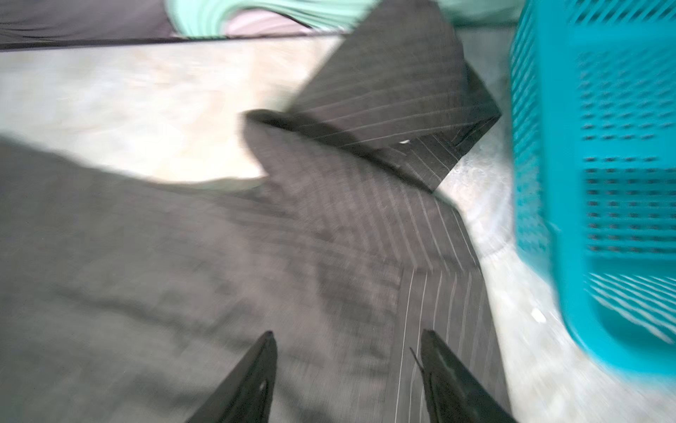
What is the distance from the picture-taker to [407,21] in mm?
206

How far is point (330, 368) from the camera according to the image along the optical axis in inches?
8.43

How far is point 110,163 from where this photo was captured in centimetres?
25.6

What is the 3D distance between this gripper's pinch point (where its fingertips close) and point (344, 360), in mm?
142

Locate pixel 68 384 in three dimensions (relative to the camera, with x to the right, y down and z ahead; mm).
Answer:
(-277, 165, 238)

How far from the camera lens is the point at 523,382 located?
7.82 inches

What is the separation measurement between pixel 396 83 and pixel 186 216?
9.19 inches

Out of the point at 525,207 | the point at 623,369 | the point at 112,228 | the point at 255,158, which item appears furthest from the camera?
the point at 112,228

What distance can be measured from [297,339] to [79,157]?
0.986 ft

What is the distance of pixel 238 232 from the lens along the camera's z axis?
0.233 metres

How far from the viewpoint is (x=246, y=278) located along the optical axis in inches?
9.00

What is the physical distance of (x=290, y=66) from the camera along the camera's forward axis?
0.804 ft

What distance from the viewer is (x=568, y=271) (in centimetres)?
11.0

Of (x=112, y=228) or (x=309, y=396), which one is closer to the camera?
(x=309, y=396)

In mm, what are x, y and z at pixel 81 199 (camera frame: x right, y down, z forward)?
(-283, -9, 255)

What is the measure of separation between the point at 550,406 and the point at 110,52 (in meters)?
0.545

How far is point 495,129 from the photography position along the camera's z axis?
0.715 feet

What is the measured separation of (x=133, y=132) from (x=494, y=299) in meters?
0.391

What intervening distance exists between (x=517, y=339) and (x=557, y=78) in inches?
7.45

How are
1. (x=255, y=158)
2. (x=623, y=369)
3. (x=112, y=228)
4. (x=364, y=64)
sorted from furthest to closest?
1. (x=112, y=228)
2. (x=255, y=158)
3. (x=364, y=64)
4. (x=623, y=369)

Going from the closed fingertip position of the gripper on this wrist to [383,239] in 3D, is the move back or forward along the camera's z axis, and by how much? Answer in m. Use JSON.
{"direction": "forward", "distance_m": 0.124}

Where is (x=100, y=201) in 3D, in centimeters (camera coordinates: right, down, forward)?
(-26.0, -0.7, 25.3)

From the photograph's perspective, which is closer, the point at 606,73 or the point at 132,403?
the point at 606,73

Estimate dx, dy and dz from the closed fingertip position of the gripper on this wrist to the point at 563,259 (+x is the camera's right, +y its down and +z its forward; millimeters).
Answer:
(103, -28, 16)

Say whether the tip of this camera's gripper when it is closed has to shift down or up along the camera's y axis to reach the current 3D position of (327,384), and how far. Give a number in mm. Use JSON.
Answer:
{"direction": "down", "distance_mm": 97}

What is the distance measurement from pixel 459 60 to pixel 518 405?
27.5cm

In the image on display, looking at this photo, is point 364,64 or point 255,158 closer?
point 364,64
